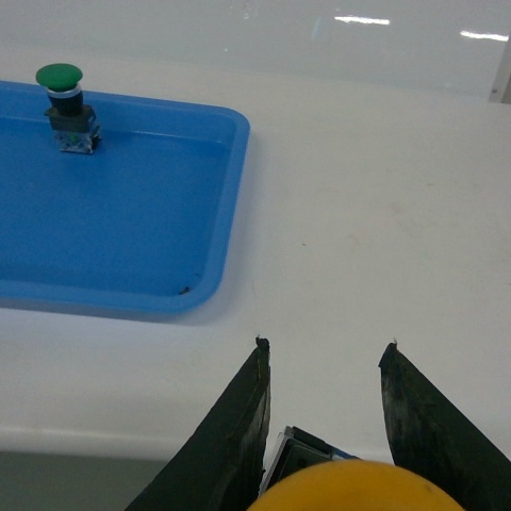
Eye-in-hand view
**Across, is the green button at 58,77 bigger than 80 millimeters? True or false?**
False.

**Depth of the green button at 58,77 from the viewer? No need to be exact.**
Roughly 0.36 meters from the viewpoint.

